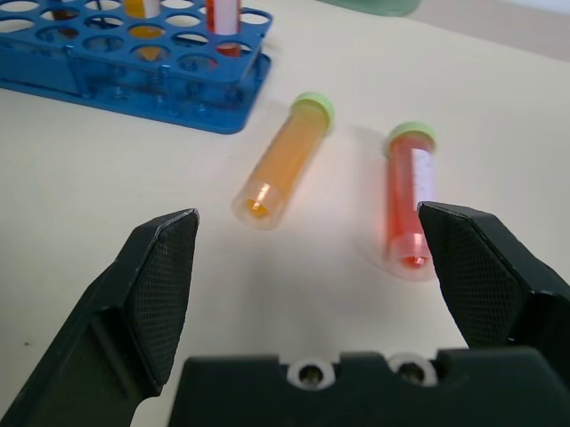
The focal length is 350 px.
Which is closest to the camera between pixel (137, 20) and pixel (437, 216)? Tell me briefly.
Pixel (437, 216), it seems.
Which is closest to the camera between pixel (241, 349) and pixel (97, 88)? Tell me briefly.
Pixel (241, 349), it seems.
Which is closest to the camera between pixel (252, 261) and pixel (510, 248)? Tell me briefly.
Pixel (510, 248), it seems.
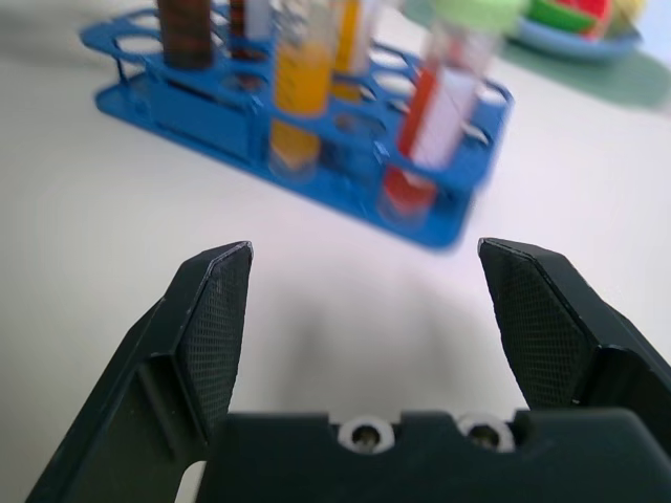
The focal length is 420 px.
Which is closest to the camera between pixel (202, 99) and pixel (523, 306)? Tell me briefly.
Pixel (523, 306), it seems.
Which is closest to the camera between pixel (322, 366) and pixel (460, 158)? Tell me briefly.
Pixel (322, 366), it seems.
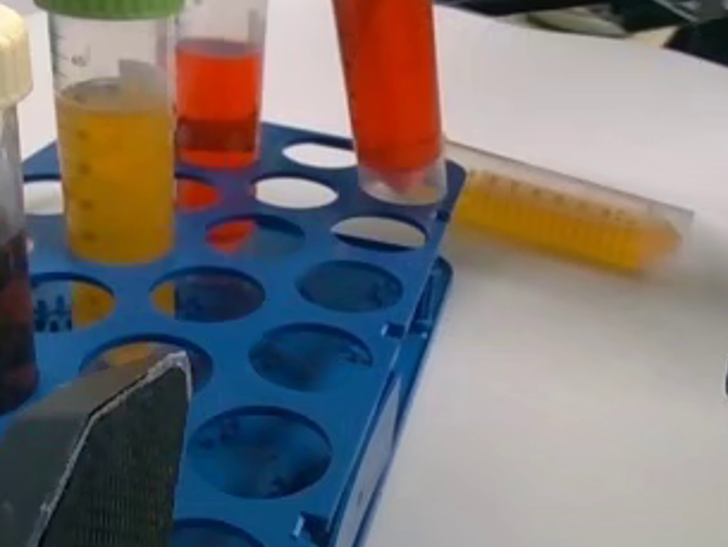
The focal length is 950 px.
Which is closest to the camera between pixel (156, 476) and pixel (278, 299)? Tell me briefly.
Pixel (156, 476), it seems.
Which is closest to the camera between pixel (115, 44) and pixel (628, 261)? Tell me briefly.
Pixel (115, 44), it seems.
